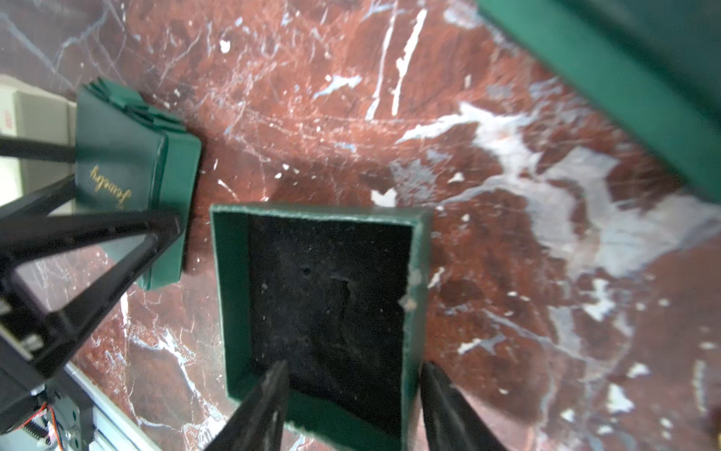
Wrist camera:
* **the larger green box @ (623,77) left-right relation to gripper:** right
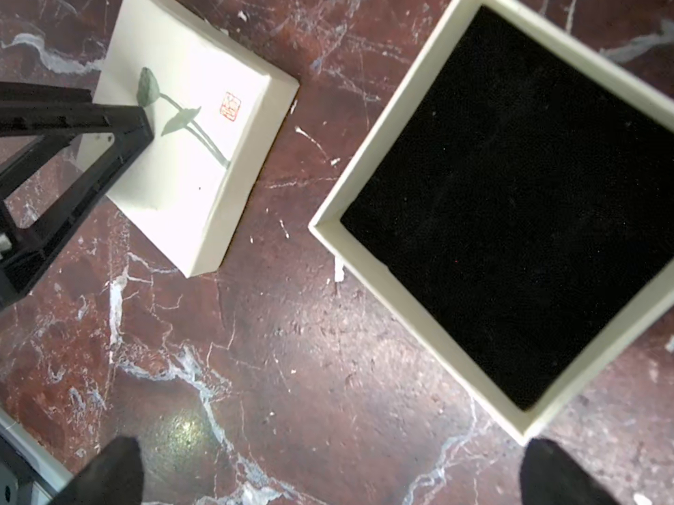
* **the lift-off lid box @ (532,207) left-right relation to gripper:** right
